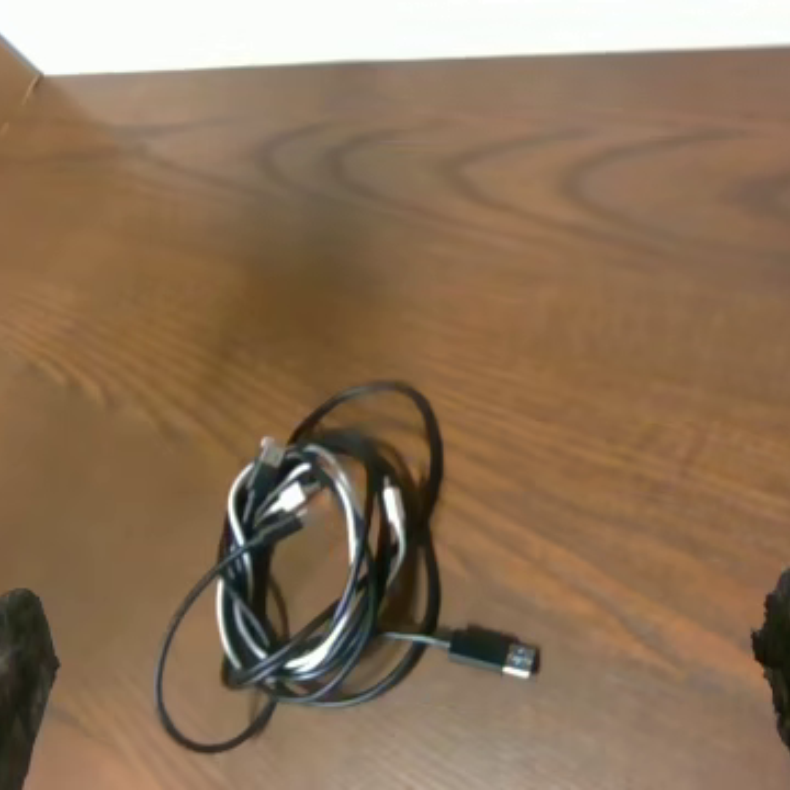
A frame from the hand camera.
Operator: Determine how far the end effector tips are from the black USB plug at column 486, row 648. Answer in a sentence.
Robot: I'd put it at 0.258 metres.
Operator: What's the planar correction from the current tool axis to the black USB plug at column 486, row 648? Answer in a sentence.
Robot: You'd move 0.045 metres to the right and 0.177 metres down.
